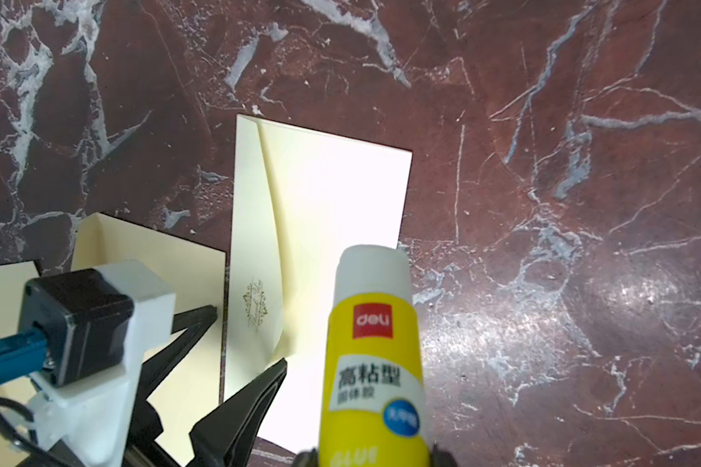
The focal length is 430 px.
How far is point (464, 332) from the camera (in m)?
0.25
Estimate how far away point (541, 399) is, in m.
0.25
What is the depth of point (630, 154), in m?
0.20
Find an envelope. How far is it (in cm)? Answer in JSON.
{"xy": [319, 187], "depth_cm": 25.7}
